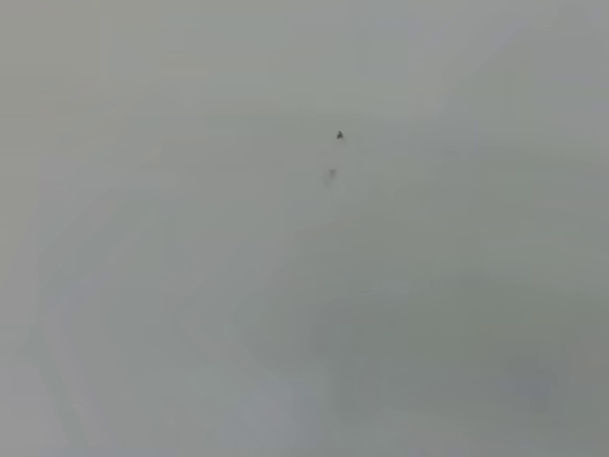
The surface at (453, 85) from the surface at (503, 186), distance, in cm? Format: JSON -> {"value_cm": 6.3}
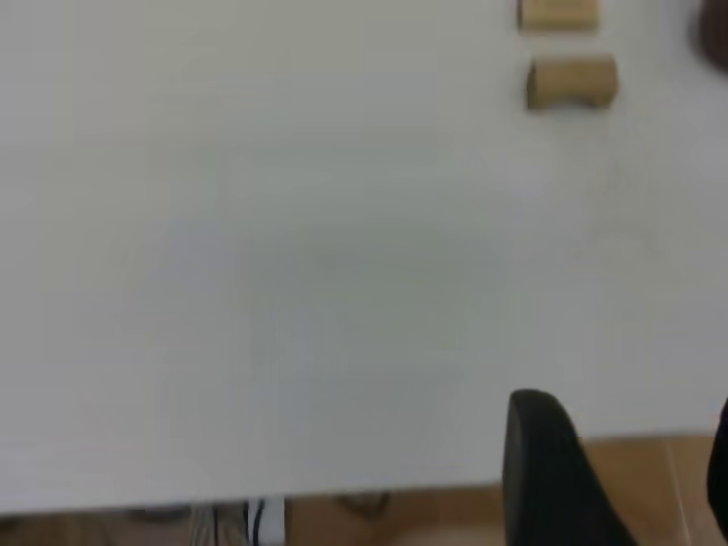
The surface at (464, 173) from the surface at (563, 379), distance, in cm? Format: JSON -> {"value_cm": 17.6}
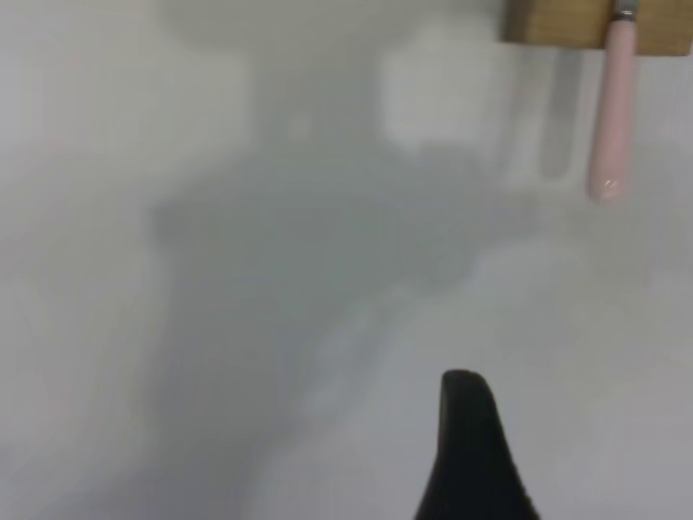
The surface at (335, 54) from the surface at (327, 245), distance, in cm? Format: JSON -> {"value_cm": 8.0}
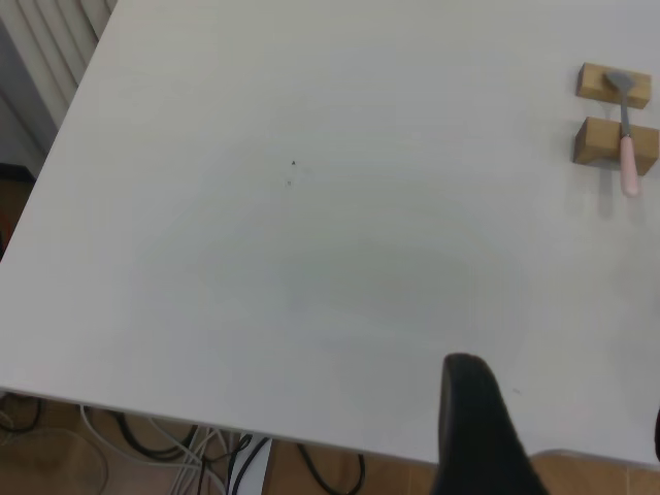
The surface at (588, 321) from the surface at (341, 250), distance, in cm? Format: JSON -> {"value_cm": 20.5}
